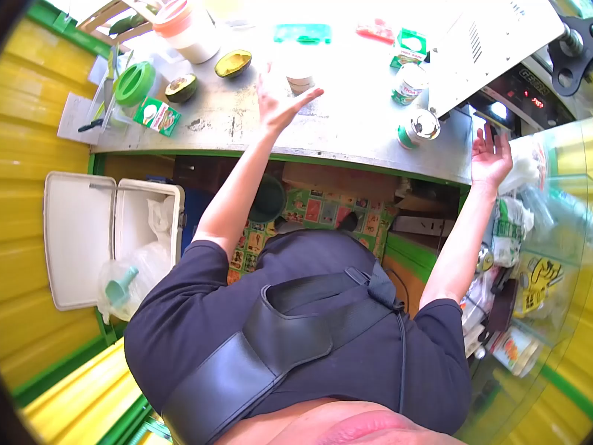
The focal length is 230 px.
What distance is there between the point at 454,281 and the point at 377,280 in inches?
7.98

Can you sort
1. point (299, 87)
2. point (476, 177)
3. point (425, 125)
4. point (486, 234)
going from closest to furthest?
point (476, 177), point (425, 125), point (299, 87), point (486, 234)

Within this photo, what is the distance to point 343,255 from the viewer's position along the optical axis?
38.5 centimetres

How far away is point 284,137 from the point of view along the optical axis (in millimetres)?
519

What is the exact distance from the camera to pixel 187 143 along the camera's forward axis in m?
0.543

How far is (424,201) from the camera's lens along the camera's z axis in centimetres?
108.6

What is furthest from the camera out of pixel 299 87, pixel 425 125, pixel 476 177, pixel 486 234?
pixel 486 234

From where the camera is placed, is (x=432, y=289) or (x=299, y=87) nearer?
(x=432, y=289)

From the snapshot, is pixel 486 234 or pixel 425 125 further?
pixel 486 234

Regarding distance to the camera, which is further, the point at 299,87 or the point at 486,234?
the point at 486,234

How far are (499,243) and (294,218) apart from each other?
1149 millimetres

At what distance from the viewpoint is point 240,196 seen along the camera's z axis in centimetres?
39.7

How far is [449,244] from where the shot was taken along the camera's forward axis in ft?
1.228

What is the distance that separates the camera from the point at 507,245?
16.37 inches

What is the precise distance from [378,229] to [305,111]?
105.0 cm

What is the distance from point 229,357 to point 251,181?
1.008ft

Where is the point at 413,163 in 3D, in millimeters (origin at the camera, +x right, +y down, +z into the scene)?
(285, -144, 496)

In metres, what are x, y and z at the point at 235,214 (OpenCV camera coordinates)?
(-0.109, -0.014, 0.398)

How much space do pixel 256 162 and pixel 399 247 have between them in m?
0.928

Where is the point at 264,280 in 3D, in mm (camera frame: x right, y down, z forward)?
(-39, 69, 264)

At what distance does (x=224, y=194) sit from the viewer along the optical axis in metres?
0.398

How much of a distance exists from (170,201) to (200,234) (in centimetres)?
45.1

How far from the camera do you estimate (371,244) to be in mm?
1369
